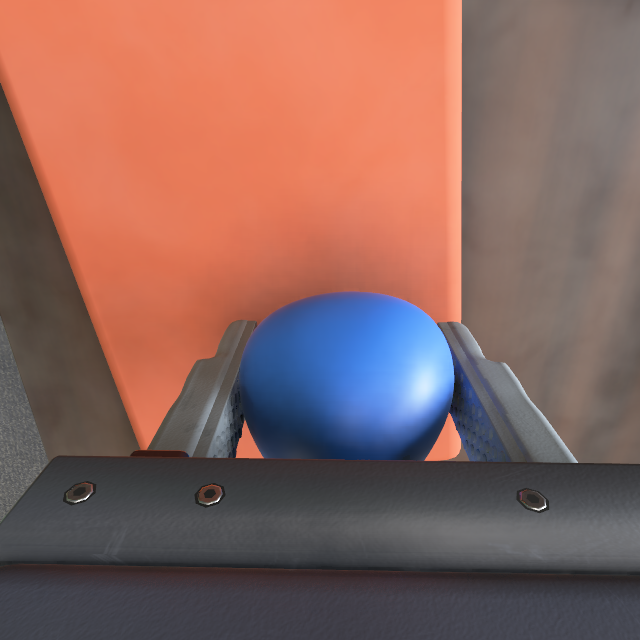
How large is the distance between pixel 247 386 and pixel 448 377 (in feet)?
0.18

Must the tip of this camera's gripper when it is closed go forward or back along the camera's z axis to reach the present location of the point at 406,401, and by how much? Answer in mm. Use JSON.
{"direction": "back", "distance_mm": 57}

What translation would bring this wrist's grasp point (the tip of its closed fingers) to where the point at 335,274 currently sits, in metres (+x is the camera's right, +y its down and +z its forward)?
(-0.004, -0.027, 0.009)

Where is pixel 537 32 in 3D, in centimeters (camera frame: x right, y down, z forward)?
(7.9, -10.5, 15.8)

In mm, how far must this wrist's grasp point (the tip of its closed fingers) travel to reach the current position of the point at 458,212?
66

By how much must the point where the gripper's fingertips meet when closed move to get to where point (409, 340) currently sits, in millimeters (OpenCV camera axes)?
(13, -4, -52)

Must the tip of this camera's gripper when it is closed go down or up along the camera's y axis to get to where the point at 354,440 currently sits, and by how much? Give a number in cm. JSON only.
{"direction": "down", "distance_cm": 1.9}

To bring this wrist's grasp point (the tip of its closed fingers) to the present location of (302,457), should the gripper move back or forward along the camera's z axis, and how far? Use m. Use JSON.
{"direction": "back", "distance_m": 0.057}

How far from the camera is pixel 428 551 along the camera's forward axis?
0.06m

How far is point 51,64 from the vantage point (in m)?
0.14

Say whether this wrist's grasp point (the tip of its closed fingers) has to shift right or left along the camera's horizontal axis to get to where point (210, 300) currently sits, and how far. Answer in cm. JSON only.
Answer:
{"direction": "left", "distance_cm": 5.5}

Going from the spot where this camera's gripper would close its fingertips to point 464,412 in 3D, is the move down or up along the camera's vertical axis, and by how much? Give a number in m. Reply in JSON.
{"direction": "down", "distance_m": 0.018}

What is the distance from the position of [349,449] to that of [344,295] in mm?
44

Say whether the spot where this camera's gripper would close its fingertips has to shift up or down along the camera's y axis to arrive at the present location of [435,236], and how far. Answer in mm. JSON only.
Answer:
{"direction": "up", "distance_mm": 41}

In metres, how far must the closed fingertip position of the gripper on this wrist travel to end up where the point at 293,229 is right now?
0.05

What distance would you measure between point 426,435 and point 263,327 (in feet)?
0.17

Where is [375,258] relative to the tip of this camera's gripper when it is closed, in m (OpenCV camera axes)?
(0.012, -0.033, 0.006)

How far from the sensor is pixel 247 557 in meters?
0.06

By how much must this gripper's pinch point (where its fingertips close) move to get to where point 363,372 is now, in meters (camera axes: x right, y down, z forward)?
(0.001, 0.004, -0.058)

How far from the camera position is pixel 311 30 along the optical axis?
0.455 ft
